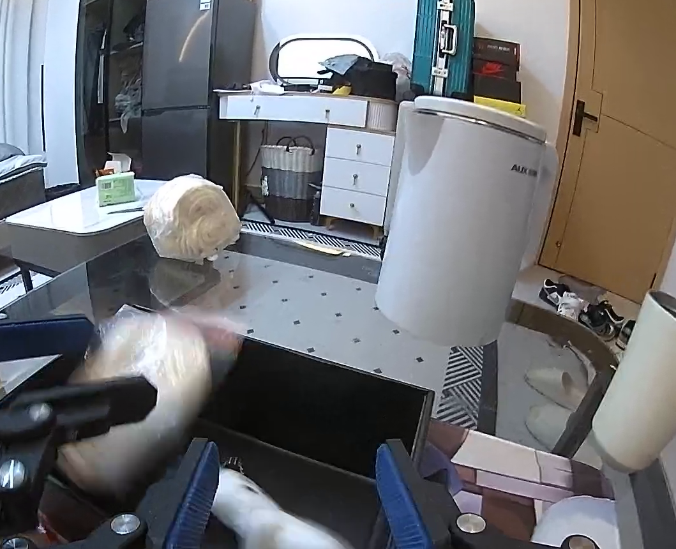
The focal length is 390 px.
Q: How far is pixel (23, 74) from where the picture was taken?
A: 221.0 centimeters or so.
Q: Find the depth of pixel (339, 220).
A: 211.0 centimeters from the camera.
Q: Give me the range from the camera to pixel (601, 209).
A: Estimated at 194.9 centimeters.
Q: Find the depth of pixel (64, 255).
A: 87.4 centimeters or so.
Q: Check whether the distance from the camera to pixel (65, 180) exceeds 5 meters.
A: No
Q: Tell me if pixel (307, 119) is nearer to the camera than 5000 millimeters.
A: Yes
